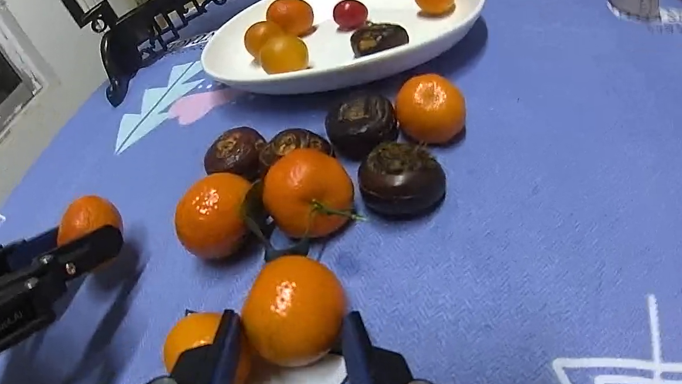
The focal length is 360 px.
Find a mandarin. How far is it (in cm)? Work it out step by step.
Location: (294, 307)
Opposite edges: (272, 362), (316, 261)
Size in pixels = √((316 - 272)² + (362 - 261)²) = 110 px
Actual size ≈ 3.9 cm
Depth = focal length × actual size / size in pixels = 360 × 3.9 / 110 = 12.8 cm
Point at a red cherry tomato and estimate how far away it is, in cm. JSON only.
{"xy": [349, 13], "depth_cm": 27.1}
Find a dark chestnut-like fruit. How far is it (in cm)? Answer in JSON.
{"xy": [401, 180], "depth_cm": 14.6}
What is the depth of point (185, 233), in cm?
16.2
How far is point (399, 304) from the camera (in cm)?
13.8
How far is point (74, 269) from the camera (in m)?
0.15
